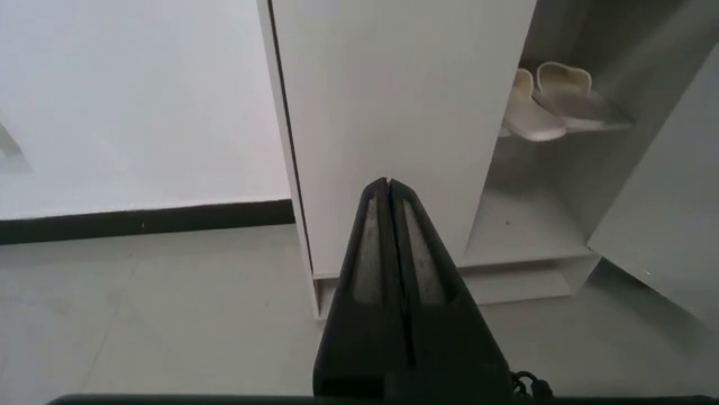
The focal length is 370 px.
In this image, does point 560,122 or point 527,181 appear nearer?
point 560,122

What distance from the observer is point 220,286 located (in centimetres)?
73.5

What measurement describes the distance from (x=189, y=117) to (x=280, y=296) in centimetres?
37.4

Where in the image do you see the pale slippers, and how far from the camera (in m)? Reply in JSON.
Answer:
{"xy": [552, 100], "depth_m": 0.544}

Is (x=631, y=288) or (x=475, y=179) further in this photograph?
(x=631, y=288)

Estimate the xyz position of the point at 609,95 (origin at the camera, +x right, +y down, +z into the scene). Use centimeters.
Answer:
(39.6, -17.6, 57.1)

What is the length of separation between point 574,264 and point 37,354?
0.982 metres

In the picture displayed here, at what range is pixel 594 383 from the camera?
60.2cm

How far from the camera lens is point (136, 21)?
1.820ft

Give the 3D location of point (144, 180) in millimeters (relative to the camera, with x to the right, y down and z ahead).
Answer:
(-435, -55, 746)

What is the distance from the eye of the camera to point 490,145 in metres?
0.441

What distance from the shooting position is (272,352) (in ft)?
2.096

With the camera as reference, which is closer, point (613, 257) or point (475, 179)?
point (475, 179)

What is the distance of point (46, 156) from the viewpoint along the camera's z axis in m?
0.691

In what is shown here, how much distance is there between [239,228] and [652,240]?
760 millimetres

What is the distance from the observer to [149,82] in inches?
24.27

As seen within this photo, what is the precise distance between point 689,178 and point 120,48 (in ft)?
2.755

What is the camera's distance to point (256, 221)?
0.835 meters
